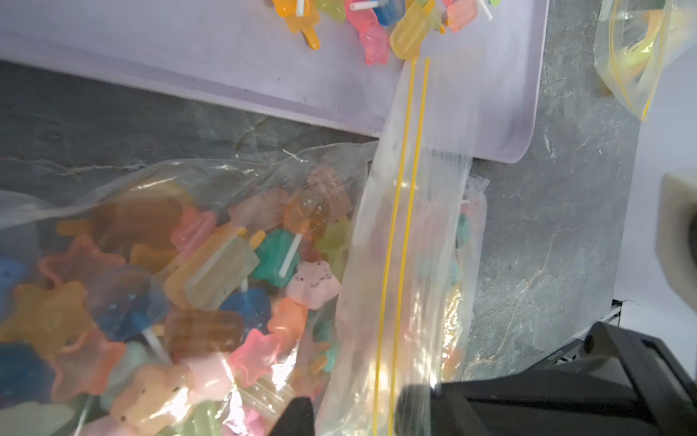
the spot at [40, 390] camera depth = 10.0 cm
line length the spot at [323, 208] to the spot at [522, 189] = 21.6 cm
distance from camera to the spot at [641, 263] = 52.4 cm
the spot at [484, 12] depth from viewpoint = 22.5 cm
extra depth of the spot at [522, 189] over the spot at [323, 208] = 13.3 cm
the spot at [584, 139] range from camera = 37.0 cm
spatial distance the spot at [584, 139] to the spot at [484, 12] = 23.5 cm
